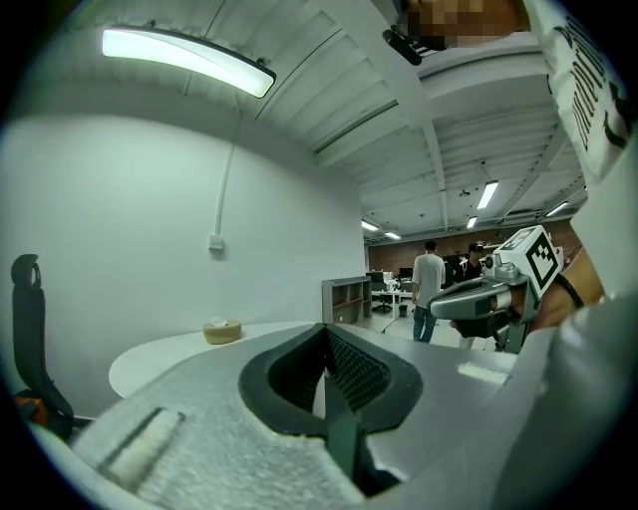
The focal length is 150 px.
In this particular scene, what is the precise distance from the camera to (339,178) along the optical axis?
6.858 ft

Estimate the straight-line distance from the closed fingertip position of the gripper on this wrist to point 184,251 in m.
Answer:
1.124

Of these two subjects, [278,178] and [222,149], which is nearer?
[222,149]

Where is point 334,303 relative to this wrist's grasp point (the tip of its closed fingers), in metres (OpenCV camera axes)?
(0.155, 0.527, 1.575)

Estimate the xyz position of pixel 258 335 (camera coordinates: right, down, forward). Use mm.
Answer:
(-402, 536, 871)

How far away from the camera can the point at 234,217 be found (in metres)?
1.046

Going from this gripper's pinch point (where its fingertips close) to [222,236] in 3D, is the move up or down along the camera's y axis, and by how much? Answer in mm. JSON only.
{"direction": "up", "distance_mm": 175}

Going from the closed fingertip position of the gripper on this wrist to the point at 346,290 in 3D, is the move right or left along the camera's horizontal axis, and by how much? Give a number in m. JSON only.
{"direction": "right", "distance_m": 0.314}

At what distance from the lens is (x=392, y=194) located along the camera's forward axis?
2.881 m

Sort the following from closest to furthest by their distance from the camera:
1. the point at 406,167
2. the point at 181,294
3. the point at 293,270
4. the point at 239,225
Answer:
the point at 181,294 → the point at 239,225 → the point at 293,270 → the point at 406,167

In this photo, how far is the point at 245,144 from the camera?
1106 mm

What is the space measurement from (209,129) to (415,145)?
2292 millimetres

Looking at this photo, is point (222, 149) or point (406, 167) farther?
point (406, 167)

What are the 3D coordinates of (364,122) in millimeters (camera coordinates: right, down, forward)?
(467, -1399, 1265)

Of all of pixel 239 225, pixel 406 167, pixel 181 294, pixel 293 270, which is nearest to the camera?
pixel 181 294

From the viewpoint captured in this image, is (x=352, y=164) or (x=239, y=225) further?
(x=352, y=164)

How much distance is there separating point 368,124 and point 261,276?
5.992 feet

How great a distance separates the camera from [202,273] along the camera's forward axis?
86.1 cm

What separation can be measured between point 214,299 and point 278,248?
0.655 m

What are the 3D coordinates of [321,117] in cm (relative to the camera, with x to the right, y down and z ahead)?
(1.2, -138.3, 121.6)

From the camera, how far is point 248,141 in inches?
44.41

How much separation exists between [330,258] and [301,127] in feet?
5.015

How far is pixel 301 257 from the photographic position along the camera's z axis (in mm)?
1478

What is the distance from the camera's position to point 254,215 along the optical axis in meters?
1.161

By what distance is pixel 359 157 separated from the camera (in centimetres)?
188.1

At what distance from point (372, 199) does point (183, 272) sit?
3.349 meters

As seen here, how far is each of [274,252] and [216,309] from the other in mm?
638
